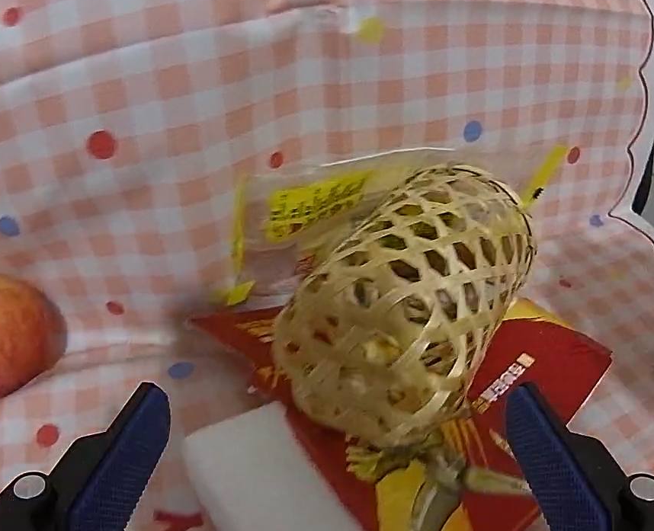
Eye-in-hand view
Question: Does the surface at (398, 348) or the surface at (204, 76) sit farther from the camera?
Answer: surface at (204, 76)

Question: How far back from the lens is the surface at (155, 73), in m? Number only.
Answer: 0.192

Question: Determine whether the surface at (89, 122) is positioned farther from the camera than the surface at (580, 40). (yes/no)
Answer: no

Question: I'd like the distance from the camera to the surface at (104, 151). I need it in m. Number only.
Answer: 0.206

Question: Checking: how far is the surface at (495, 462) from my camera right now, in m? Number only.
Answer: 0.171

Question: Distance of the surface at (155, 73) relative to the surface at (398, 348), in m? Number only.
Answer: 0.160

